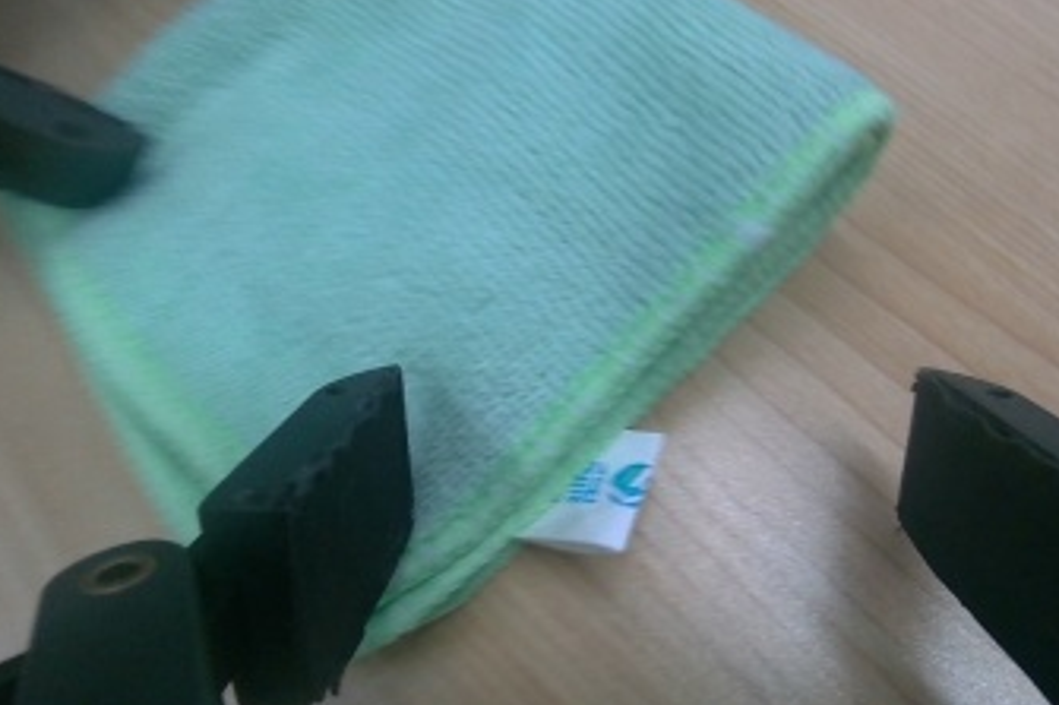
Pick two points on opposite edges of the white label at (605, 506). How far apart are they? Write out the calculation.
Real span ≈ 2.2 cm
Endpoints: (566, 549), (661, 447)
Span in pixels = √((661 - 566)² + (549 - 447)²) = 139 px
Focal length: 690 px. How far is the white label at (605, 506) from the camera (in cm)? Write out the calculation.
Depth = focal length × real span / span in pixels = 690 × 2.2 / 139 = 10.9 cm
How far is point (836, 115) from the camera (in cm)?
9.4
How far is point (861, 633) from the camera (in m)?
0.102
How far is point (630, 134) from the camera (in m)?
0.102
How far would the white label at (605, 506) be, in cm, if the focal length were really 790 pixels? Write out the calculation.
Depth = focal length × real span / span in pixels = 790 × 2.2 / 139 = 12.5 cm
